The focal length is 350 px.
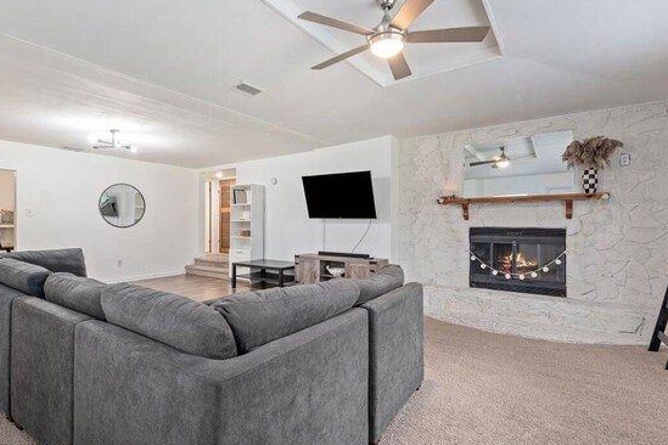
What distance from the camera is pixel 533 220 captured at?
4347 mm

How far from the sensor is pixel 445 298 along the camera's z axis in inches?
181

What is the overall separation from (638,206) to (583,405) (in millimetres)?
2506

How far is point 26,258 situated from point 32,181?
284cm

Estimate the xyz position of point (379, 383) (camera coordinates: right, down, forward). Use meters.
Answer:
(0.23, 0.85, 1.90)

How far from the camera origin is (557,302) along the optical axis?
403 cm

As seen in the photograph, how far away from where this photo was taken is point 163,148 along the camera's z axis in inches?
226

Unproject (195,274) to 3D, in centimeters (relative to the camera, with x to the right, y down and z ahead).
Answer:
(-298, 110, 746)

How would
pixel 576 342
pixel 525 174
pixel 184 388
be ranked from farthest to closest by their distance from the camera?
pixel 525 174 → pixel 576 342 → pixel 184 388

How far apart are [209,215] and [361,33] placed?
7.39m

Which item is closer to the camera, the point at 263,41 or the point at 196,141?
the point at 263,41

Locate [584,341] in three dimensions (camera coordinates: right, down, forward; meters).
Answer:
(2.54, 1.20, 3.74)

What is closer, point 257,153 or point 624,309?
point 624,309

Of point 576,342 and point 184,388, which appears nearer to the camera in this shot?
point 184,388

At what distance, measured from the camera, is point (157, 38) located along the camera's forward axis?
231cm

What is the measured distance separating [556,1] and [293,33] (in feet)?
5.07

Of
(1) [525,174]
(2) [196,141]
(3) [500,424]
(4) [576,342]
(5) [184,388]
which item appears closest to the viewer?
(5) [184,388]

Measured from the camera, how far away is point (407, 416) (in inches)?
87.4

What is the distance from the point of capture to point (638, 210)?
12.6 ft

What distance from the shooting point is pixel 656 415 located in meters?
2.31

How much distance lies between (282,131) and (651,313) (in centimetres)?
452

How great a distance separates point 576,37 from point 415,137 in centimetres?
281

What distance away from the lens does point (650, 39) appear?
2450 mm
